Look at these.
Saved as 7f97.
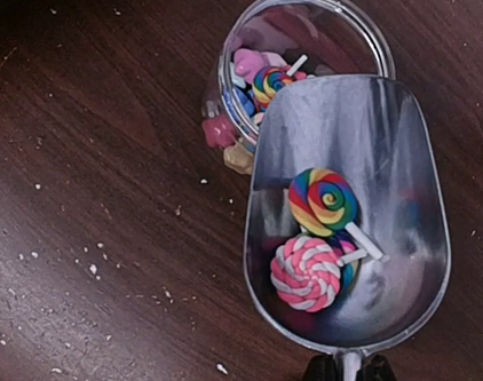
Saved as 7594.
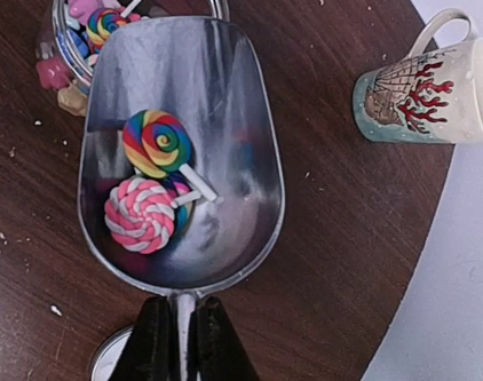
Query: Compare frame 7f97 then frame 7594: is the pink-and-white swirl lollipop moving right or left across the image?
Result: left
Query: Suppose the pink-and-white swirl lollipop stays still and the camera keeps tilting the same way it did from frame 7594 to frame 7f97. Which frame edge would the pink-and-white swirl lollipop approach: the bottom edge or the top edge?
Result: the bottom edge
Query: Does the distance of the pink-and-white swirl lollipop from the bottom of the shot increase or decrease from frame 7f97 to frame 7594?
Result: increase
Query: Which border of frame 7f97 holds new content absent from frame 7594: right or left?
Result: left
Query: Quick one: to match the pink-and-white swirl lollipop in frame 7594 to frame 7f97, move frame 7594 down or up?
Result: down
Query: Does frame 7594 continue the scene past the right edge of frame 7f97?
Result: yes
